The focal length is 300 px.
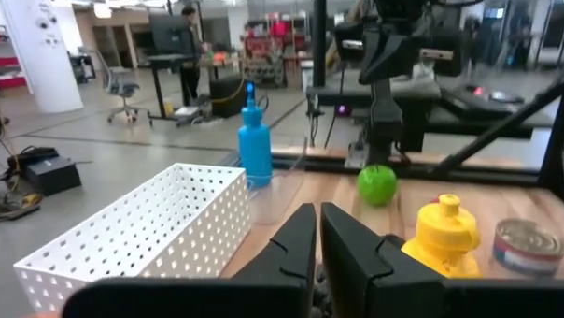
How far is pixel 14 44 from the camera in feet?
15.78

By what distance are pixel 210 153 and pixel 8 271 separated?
76.15 inches

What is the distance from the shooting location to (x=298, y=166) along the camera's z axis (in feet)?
2.60

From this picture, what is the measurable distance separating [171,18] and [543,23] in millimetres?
4945

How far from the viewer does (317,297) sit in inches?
14.11

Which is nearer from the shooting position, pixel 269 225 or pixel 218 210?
pixel 218 210

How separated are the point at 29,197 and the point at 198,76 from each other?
2938 mm

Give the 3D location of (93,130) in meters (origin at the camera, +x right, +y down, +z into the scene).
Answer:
(-2.814, -0.426, 4.583)

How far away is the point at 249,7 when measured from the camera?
4.79 meters

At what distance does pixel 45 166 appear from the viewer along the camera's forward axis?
2.81 metres

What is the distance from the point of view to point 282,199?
25.93 inches

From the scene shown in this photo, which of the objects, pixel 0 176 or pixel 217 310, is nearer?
pixel 217 310

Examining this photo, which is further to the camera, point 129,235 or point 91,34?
point 91,34

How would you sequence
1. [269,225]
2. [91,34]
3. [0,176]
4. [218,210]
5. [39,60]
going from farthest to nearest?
[91,34], [39,60], [0,176], [269,225], [218,210]

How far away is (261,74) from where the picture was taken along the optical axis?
5.14m

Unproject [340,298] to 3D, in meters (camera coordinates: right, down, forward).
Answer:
(0.016, 0.038, 0.081)

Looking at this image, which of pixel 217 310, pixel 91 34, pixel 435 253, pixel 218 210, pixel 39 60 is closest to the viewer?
pixel 217 310

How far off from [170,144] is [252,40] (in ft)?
7.54

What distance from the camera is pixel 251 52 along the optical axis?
197.98 inches

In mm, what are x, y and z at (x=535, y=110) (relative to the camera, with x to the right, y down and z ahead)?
(516, -98, 594)

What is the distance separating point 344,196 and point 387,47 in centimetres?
34.5

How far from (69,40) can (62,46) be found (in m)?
0.30

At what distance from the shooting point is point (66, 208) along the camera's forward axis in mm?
2489
